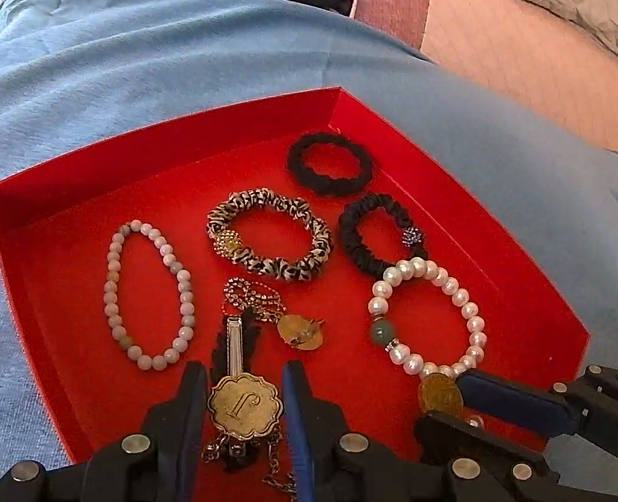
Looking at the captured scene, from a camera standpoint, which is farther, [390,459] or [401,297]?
[401,297]

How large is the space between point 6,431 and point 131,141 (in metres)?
0.151

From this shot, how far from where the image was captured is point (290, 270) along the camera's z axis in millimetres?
168

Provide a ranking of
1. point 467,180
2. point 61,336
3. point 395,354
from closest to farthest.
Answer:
1. point 61,336
2. point 395,354
3. point 467,180

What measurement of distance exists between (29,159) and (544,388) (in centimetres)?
34.8

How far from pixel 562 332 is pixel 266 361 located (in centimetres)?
18.1

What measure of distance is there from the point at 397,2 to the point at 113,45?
0.430 m

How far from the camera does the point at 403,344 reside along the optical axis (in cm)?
16.3

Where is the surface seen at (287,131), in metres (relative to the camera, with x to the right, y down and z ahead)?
(-0.013, -0.083, 0.248)

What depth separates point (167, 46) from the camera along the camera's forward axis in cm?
29.8

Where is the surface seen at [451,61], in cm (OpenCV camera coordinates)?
(24.4, -30.7, 52.0)

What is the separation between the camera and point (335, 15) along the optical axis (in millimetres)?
440

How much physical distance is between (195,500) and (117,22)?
0.417 meters

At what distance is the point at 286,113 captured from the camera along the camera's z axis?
23.7cm

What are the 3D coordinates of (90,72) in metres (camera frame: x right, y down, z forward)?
(-0.174, -0.155, 0.244)

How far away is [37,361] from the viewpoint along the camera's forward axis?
3.72 inches

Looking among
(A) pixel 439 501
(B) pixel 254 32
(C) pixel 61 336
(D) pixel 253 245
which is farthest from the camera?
(B) pixel 254 32

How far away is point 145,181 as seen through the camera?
0.623 ft

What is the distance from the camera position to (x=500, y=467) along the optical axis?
9.7 cm

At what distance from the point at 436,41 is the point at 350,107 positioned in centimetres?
38.3

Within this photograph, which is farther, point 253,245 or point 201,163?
point 201,163

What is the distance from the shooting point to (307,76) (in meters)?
0.331

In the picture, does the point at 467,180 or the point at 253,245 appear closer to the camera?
the point at 253,245
